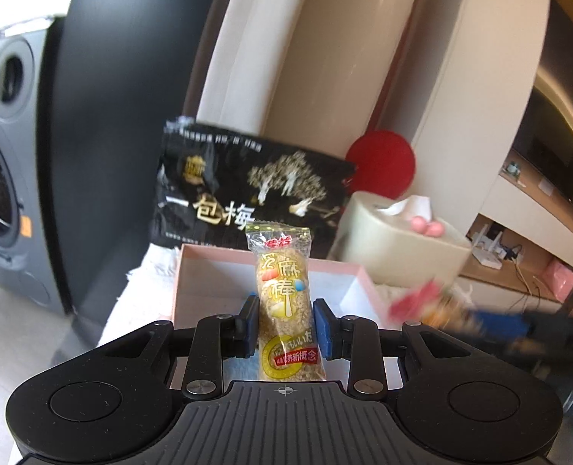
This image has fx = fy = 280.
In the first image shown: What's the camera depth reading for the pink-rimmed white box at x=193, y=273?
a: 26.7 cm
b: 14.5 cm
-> a
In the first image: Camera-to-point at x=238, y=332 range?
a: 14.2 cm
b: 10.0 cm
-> b
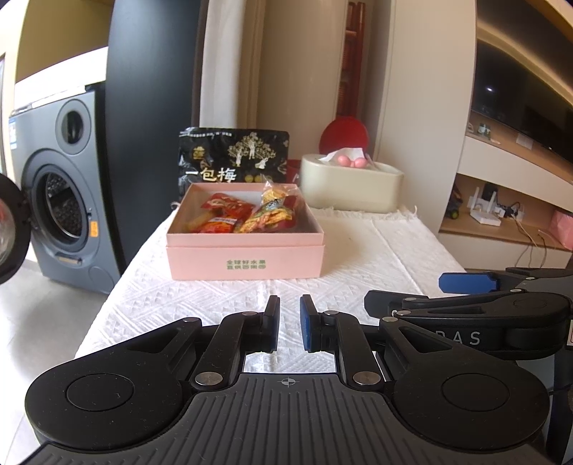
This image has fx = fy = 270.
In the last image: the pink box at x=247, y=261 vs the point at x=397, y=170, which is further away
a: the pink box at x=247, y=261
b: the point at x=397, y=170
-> b
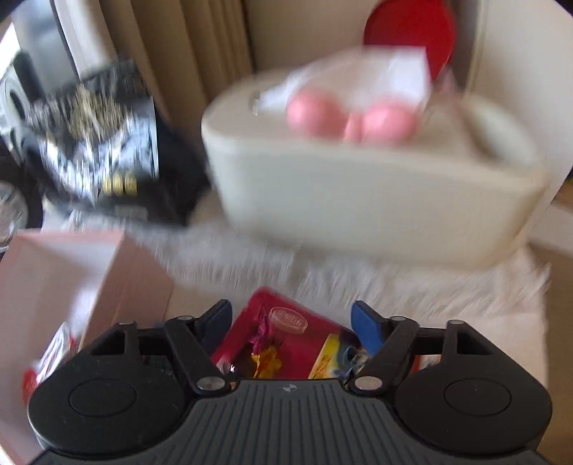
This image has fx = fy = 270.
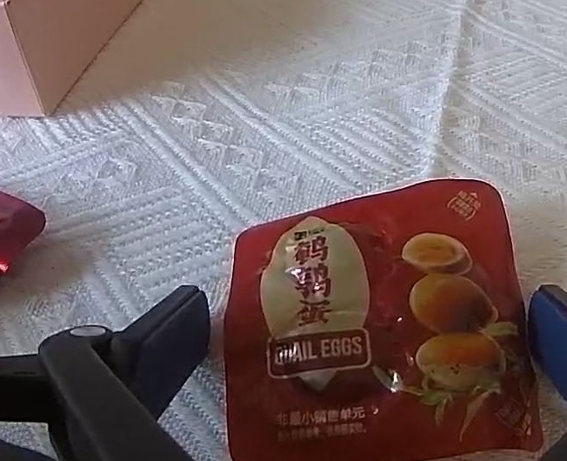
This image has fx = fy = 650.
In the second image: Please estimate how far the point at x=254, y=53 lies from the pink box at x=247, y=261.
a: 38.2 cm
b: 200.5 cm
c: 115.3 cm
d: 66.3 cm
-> d
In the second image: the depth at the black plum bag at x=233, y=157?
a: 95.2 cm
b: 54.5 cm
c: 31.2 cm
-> b
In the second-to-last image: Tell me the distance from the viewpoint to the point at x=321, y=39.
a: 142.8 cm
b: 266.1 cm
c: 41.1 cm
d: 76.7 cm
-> c
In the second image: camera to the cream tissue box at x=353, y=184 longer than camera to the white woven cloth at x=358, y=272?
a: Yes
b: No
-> a
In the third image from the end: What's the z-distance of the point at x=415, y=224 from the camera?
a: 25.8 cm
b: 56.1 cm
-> b
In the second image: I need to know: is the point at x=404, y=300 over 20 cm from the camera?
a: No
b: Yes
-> a
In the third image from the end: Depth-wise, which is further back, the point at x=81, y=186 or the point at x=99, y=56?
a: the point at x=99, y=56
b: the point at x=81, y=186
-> b
